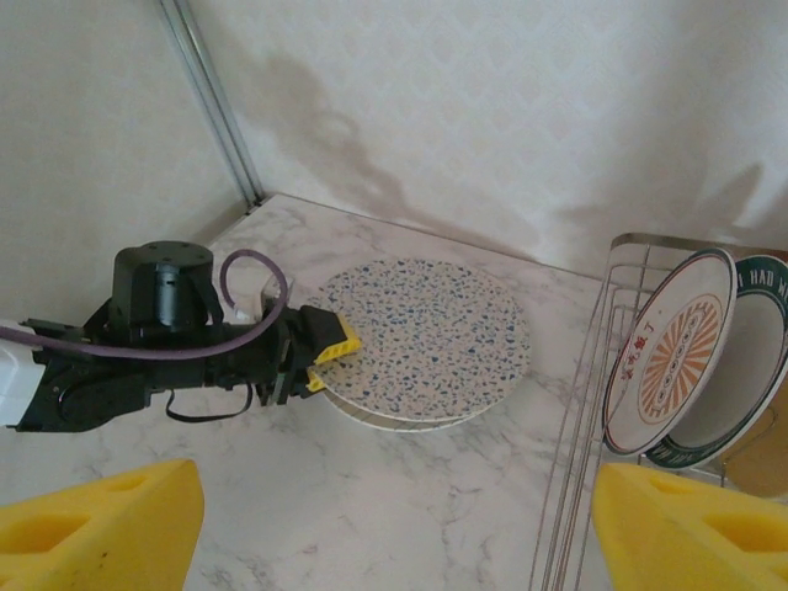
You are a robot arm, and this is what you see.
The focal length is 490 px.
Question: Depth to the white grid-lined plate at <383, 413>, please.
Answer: 17.6 inches

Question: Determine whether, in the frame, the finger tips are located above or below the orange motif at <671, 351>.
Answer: Below

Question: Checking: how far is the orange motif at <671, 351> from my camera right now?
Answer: 15.5 inches

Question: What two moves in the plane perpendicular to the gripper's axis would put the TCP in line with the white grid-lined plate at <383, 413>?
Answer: 0.5 inches left, then 8.3 inches down

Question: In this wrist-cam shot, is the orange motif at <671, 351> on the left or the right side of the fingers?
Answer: Right

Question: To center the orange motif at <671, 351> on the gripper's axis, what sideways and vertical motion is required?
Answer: 8.8 inches right, then 5.1 inches down

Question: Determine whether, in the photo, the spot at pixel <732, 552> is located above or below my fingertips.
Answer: Below

